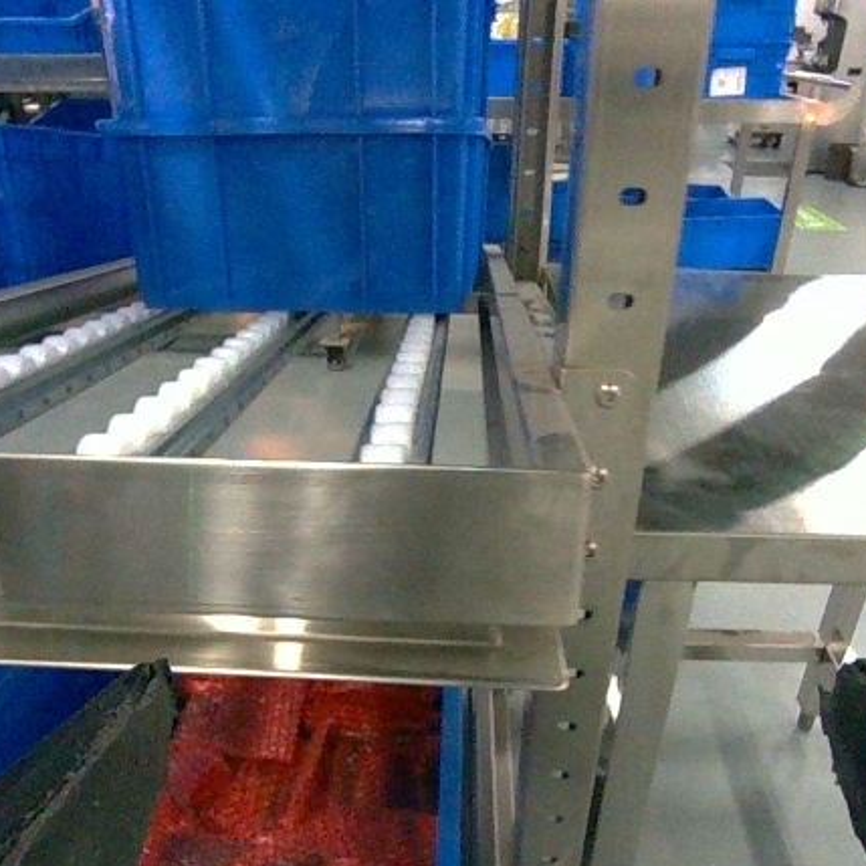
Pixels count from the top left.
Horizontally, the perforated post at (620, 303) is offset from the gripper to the right.
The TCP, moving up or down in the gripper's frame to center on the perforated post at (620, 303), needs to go 0.048 metres down.
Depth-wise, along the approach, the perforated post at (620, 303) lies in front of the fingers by 0.325 metres.
